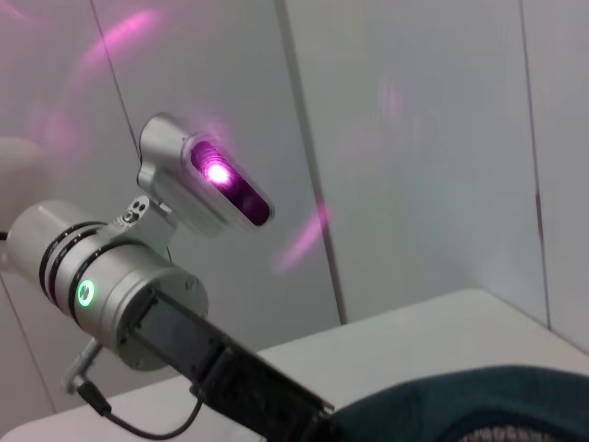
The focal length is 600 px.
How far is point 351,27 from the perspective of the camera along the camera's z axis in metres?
0.88

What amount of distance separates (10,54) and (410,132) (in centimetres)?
82.3

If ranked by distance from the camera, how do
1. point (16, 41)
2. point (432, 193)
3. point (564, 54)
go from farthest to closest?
point (16, 41) > point (432, 193) > point (564, 54)

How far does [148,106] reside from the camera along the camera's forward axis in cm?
125.4

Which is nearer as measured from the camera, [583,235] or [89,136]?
[583,235]

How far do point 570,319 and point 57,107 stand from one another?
1035 mm

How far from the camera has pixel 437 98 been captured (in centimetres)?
68.9

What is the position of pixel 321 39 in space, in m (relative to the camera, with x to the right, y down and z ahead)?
(0.046, -0.307, 1.033)

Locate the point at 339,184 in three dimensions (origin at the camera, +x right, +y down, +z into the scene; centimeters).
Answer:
(8.8, -7.2, 118.3)

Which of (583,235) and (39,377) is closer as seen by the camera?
(583,235)

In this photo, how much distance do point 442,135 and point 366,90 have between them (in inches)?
8.92

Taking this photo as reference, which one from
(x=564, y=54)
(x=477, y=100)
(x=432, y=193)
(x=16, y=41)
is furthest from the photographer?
(x=16, y=41)

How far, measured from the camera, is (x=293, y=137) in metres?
1.31

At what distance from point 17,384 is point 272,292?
604 mm

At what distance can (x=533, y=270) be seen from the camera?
0.61m

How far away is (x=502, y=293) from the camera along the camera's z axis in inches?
27.32

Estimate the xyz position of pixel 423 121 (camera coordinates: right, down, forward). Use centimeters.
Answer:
(15.9, -12.2, 74.5)

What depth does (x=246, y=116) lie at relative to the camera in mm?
1287

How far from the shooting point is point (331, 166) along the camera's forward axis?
1.20m

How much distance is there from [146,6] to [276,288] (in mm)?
666

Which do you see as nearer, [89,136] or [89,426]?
[89,426]

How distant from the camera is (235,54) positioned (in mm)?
1242

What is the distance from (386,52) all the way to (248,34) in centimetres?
51.5
